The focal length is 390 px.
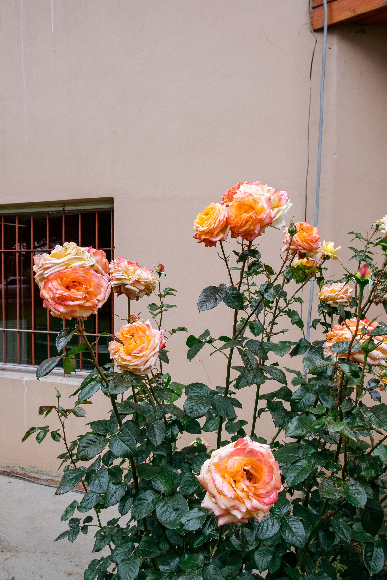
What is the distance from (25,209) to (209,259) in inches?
69.9

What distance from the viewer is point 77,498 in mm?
2955

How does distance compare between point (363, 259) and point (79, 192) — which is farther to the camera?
point (79, 192)

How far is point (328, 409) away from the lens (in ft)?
3.68

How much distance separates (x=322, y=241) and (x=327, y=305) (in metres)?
1.13

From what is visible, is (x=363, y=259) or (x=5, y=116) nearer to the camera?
(x=363, y=259)

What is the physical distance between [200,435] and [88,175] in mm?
2177

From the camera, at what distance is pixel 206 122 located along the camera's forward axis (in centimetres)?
274

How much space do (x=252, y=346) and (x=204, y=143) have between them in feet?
6.59

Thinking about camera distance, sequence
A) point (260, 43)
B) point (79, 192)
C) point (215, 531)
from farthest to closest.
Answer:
point (79, 192) > point (260, 43) > point (215, 531)

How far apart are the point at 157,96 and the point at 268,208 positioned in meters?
2.24

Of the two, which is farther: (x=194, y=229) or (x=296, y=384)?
(x=296, y=384)

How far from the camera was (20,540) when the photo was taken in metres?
2.52

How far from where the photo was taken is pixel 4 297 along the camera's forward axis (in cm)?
356

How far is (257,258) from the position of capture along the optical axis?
1.23m

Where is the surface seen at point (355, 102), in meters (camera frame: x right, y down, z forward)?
(1.05, -1.21, 2.52)

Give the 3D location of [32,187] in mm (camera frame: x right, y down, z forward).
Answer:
(-1343, -860, 3256)

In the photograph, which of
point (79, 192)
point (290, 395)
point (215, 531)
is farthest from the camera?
point (79, 192)

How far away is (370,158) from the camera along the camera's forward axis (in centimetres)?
256

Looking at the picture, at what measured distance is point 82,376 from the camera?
10.6ft

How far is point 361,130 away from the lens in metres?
2.54

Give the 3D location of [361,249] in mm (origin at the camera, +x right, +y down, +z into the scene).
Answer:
(1115, -269, 2584)

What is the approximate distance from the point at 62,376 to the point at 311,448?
2.71 m
